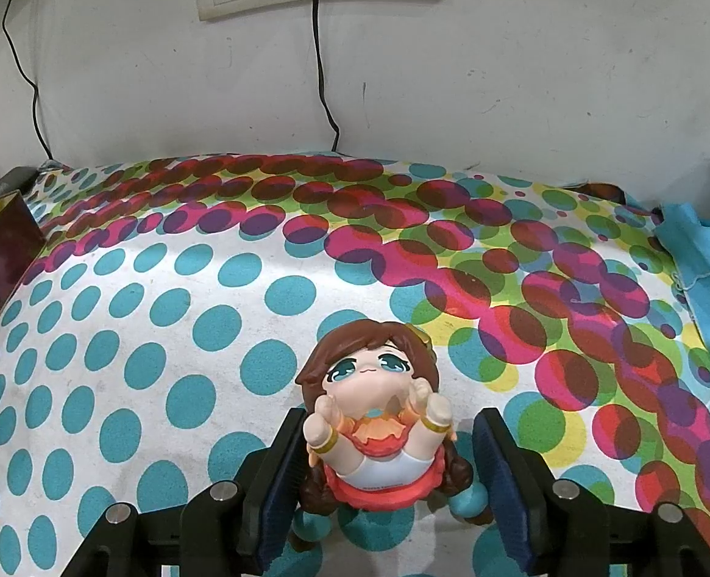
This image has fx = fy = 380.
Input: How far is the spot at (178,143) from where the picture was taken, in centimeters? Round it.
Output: 24 cm
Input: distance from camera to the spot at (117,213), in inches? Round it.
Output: 10 in
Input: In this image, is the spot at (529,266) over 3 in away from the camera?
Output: yep
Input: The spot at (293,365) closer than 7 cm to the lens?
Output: nope
